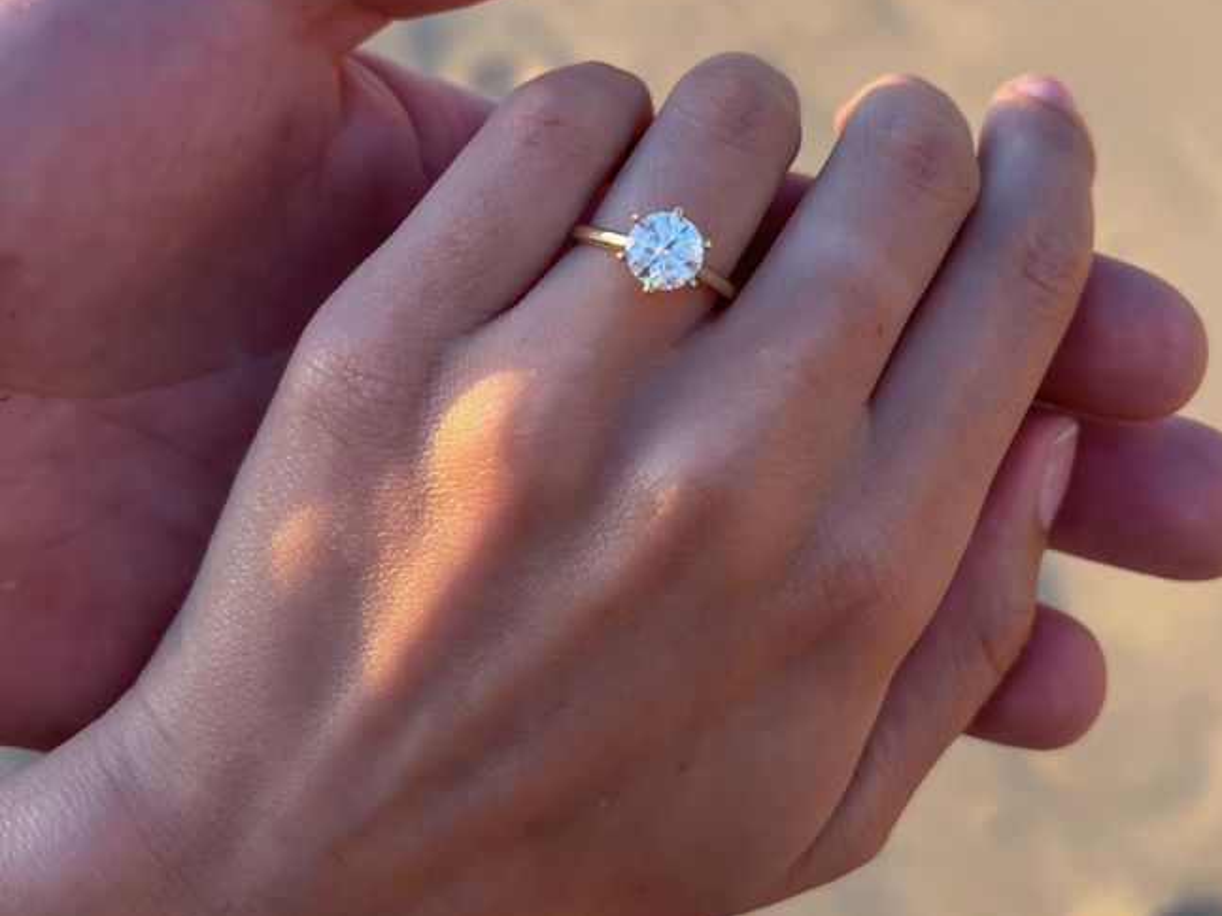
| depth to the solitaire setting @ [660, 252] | 0.270 metres |
